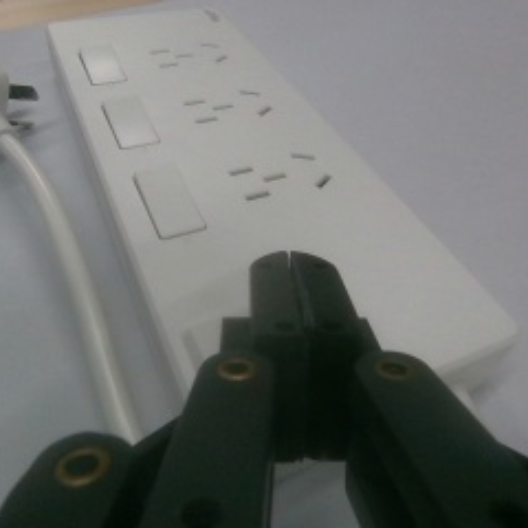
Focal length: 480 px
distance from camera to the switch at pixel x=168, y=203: 143 millimeters
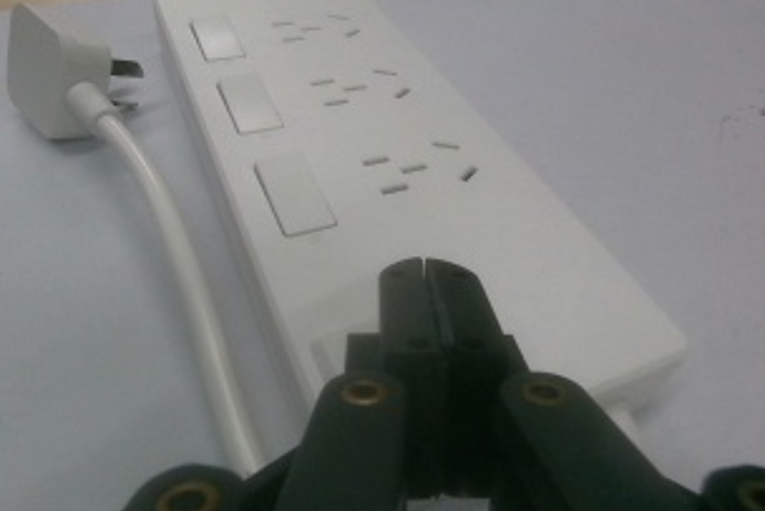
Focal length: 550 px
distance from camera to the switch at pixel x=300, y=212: 141 millimeters
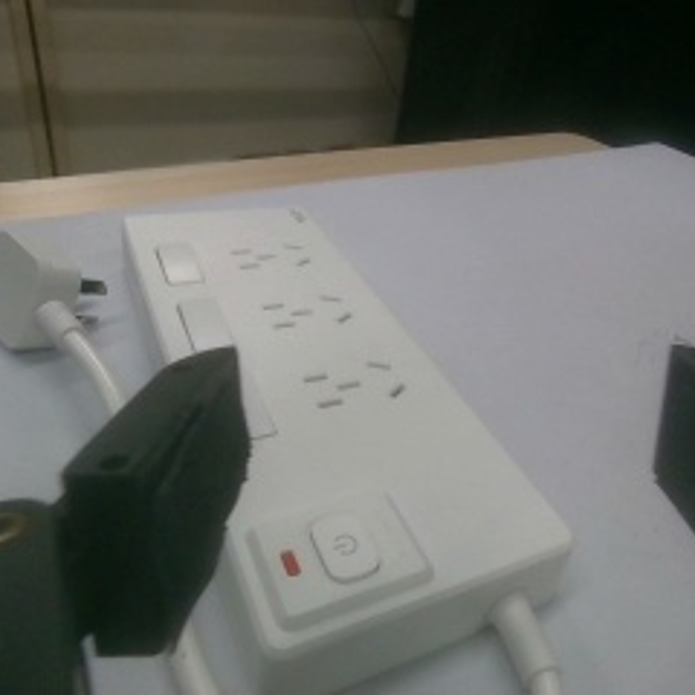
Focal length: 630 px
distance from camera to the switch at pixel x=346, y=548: 151 millimeters
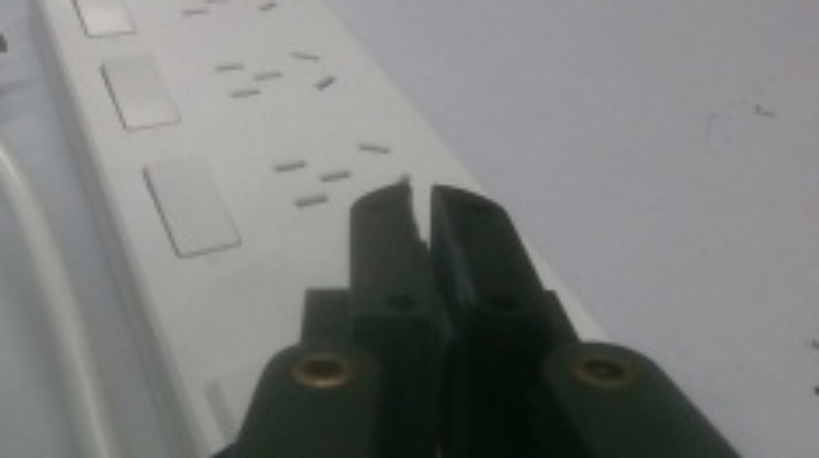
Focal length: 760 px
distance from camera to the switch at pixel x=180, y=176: 175 millimeters
